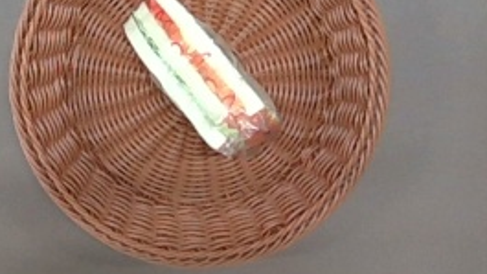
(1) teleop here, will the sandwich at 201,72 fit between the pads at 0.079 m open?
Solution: yes
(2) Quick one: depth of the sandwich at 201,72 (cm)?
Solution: around 50.6 cm
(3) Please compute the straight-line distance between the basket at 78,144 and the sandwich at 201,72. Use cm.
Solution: around 14.5 cm
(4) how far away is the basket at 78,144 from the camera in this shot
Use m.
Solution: around 0.601 m
